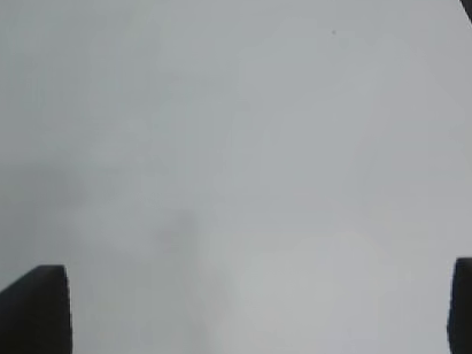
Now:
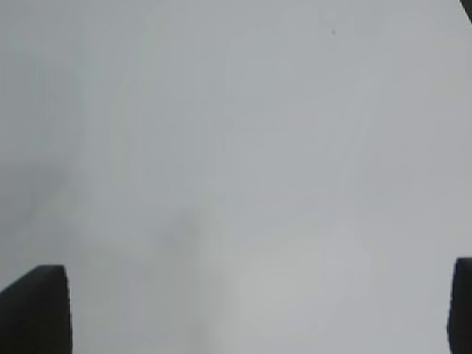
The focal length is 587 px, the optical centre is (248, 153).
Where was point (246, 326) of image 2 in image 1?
[246, 325]
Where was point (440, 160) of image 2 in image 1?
[439, 158]
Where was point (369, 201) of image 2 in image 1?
[368, 200]
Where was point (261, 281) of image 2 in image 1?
[260, 279]
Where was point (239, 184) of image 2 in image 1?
[238, 183]
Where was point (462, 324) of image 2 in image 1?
on the gripper
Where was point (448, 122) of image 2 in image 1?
[447, 120]
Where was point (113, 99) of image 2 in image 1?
[112, 98]
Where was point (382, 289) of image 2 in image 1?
[382, 287]
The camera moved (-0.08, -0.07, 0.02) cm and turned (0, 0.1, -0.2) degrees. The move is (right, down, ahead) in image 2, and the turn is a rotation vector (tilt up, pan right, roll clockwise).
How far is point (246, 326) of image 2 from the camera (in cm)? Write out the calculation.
Same point in image 1: (246, 325)
Lens distortion: small
Corrected for the turn = (246, 325) rotated by (0, -0.1, 0.2) degrees = (244, 325)
Shift in x = 244 - 246 = -2 px, too small to triangulate
Depth by eye ~ 35.2 cm
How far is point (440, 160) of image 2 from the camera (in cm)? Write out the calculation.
Same point in image 1: (439, 158)
Lens distortion: small
Corrected for the turn = (439, 158) rotated by (0, -0.1, 0.2) degrees = (438, 159)
Shift in x = 438 - 440 = -2 px, too small to triangulate
Depth by eye ~ 43.1 cm
